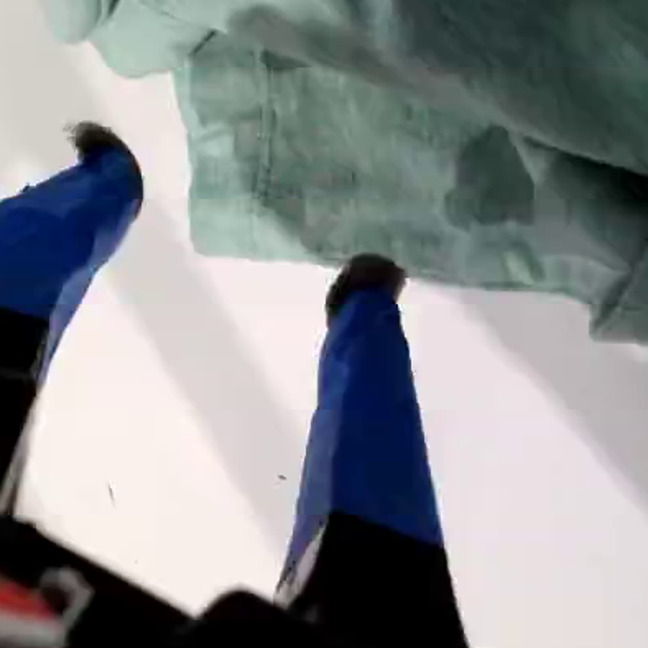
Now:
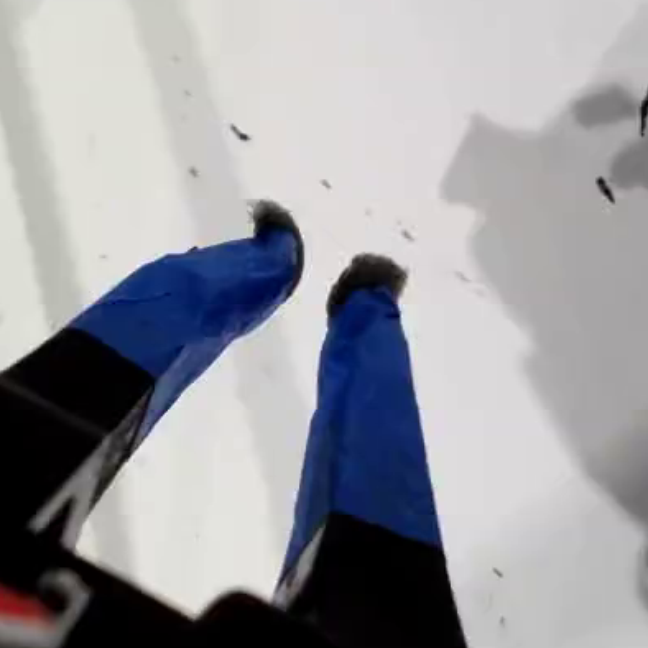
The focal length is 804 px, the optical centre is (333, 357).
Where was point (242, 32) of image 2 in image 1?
[453, 491]
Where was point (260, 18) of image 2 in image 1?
[484, 491]
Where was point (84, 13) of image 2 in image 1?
[166, 375]
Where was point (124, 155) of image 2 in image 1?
[233, 510]
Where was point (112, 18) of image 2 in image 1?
[222, 400]
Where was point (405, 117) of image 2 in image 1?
out of view
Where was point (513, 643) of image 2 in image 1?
out of view
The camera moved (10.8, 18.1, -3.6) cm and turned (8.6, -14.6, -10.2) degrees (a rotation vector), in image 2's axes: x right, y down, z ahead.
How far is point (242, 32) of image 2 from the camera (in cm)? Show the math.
In image 1: (453, 491)
Lens distortion: small
With the camera's turn undone = (453, 491) rotated by (-8.6, 14.6, 10.2) degrees = (644, 675)
Parallax in y = 675 − 32 = 643 px
Pixels from centre = 675 − 357 = 318 px
Depth = (focal length × move down − pixels from centre × move ahead) / parallax = (804 × 18.1 − 318 × (-3.6)) / 643 = (14552.4 − (-1144.8)) / 643 = 15697.2 / 643 = 24.4 cm
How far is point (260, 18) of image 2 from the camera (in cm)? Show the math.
In image 1: (484, 491)
Lens distortion: small
With the camera's turn undone = (484, 491) rotated by (-8.6, 14.6, 10.2) degrees = (680, 684)
Parallax in y = 684 − 18 = 666 px
Pixels from centre = 684 − 357 = 327 px
Depth = (focal length × move down − pixels from centre × move ahead) / parallax = (804 × 18.1 − 327 × (-3.6)) / 666 = (14552.4 − (-1177.2)) / 666 = 15729.6 / 666 = 23.6 cm
